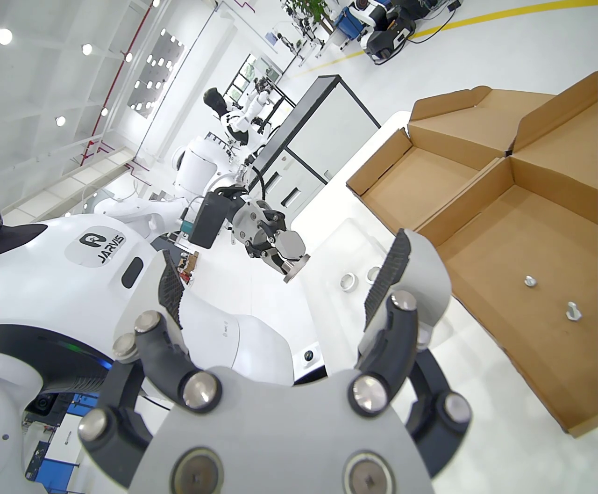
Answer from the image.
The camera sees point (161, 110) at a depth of 472 centimetres.
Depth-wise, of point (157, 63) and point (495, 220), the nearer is point (495, 220).
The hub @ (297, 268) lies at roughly 32 centimetres from the camera.
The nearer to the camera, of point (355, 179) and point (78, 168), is point (355, 179).
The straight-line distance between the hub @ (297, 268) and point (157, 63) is 589 centimetres.
